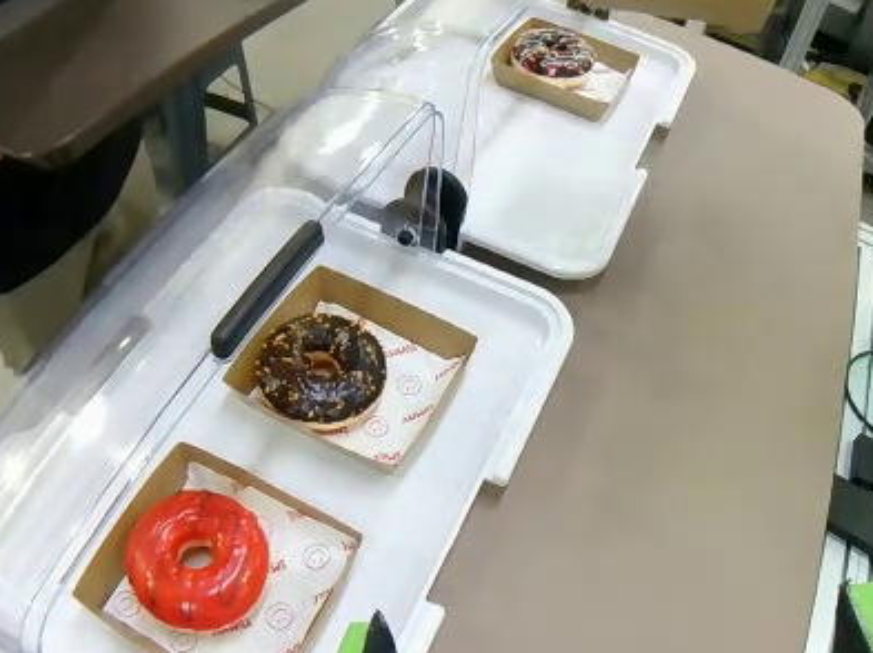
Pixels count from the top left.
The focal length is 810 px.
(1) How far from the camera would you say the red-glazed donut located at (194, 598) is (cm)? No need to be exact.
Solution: Approximately 44 centimetres
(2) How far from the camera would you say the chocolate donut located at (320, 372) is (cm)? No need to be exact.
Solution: Approximately 56 centimetres
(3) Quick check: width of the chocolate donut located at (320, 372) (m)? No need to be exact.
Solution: Approximately 0.09 metres
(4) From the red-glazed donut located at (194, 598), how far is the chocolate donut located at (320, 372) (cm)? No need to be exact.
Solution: Approximately 19 centimetres
